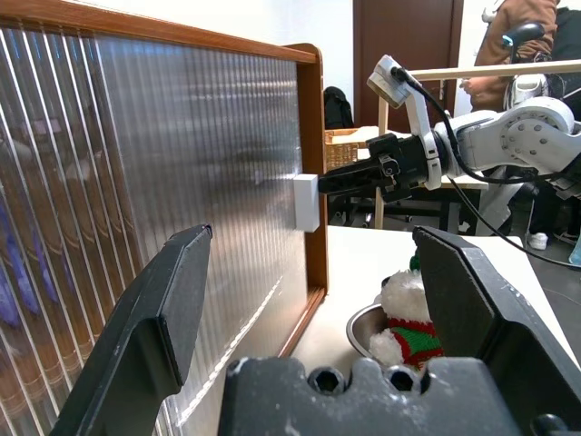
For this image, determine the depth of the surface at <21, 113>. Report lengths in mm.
140

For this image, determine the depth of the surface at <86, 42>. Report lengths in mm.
161

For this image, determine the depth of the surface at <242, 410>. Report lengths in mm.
55

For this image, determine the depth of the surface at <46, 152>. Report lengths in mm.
150

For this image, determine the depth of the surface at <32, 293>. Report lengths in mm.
150

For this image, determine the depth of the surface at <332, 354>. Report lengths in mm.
397

